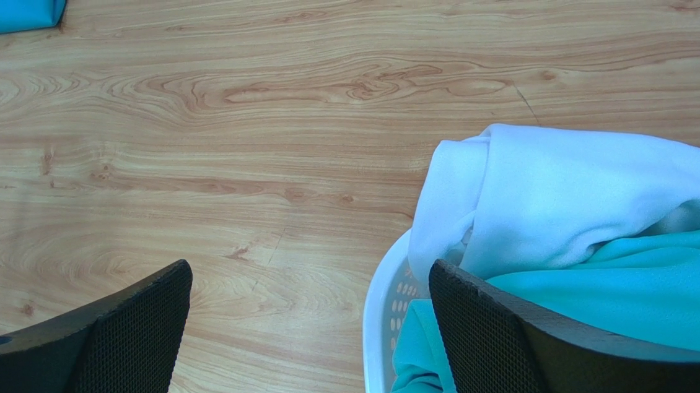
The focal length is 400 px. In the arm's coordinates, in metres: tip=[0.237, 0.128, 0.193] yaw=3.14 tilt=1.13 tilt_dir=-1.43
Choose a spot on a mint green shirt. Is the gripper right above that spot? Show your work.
Mint green shirt: at (612, 288)
Where the gripper would land: (364, 285)
Gap right in the image ≈ 0.117 m
Gap up in the image ≈ -0.008 m
Image right, in the arm's axes = (cos(yaw), sin(yaw)) = (cos(3.14), sin(3.14)) = (-1.000, 0.002)
Image up, in the arm's axes = (-sin(yaw), cos(yaw)) = (-0.002, -1.000)
Move = gap right × image right + gap up × image up = 0.117 × (-1.000, 0.002) + (-0.008) × (-0.002, -1.000) = (-0.117, 0.008) m
New position = tip + move = (0.237, 0.128) + (-0.117, 0.008) = (0.120, 0.136) m
Distance to move = √((-0.117)² + 0.008²) = 0.117 m
Lined up (within 0.02 m)? 0.117 ≥ 0.02, so no
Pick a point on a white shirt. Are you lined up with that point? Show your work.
White shirt: at (565, 191)
Where the gripper would land: (364, 285)
Gap right in the image ≈ 0.105 m
Gap up in the image ≈ 0.039 m
Image right, in the arm's axes = (cos(yaw), sin(yaw)) = (cos(3.14), sin(3.14)) = (-1.000, 0.002)
Image up, in the arm's axes = (-sin(yaw), cos(yaw)) = (-0.002, -1.000)
Move = gap right × image right + gap up × image up = 0.105 × (-1.000, 0.002) + 0.039 × (-0.002, -1.000) = (-0.105, -0.039) m
New position = tip + move = (0.237, 0.128) + (-0.105, -0.039) = (0.132, 0.089) m
Distance to move = √((-0.105)² + (-0.039)²) = 0.112 m
Lined up (within 0.02 m)? 0.112 ≥ 0.02, so no
